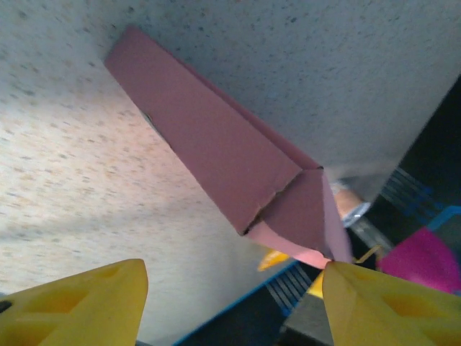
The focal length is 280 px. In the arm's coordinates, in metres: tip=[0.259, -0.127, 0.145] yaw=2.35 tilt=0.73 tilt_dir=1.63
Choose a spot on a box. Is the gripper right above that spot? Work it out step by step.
Box: pixel (216, 144)
Going straight down, the gripper lands at: (105, 77)
Error right in the image ≈ 0.018 m
Error up in the image ≈ 0.017 m (measured parallel to the ground, though from here the point appears below the landing spot)
Image right, in the arm's axes = (cos(yaw), sin(yaw)) = (cos(2.35), sin(2.35)) = (-0.703, 0.711)
Image up, in the arm's axes = (-sin(yaw), cos(yaw)) = (-0.711, -0.703)
Move = error right * image right + error up * image up = 0.018 * (-0.703, 0.711) + 0.017 * (-0.711, -0.703) = (-0.025, 0.001) m
New position = tip + move = (0.259, -0.127) + (-0.025, 0.001) = (0.234, -0.126) m
Length of the move = sqrt((-0.025)^2 + 0.001^2) = 0.025 m
Lined up (within 0.02 m)? 0.025 >= 0.02, so no
